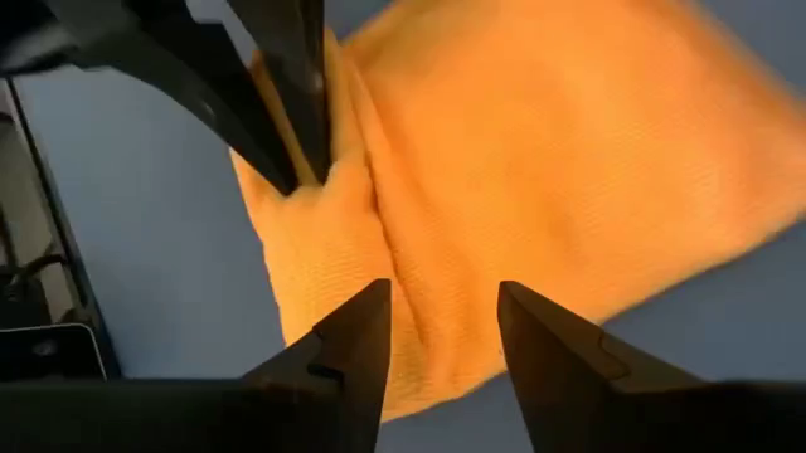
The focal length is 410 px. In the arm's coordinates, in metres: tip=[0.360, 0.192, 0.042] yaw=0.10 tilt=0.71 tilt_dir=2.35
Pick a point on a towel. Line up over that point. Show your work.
Towel: pixel (542, 176)
Spot straight below the gripper: (488, 298)
Error right in the image ≈ 0.019 m
Error up in the image ≈ 0.042 m
Image right, in the arm's axes = (cos(yaw), sin(yaw)) = (cos(0.10), sin(0.10)) = (0.995, 0.100)
Image up, in the arm's axes = (-sin(yaw), cos(yaw)) = (-0.100, 0.995)
Move = error right × image right + error up × image up = 0.019 × (0.995, 0.100) + 0.042 × (-0.100, 0.995) = (0.015, 0.044) m
Target = tip + move = (0.360, 0.192) + (0.015, 0.044) = (0.375, 0.236) m
Length of the move = √(0.015² + 0.044²) = 0.046 m
Lined up to begin with (within 0.02 m)? 0.046 ≥ 0.02, so no
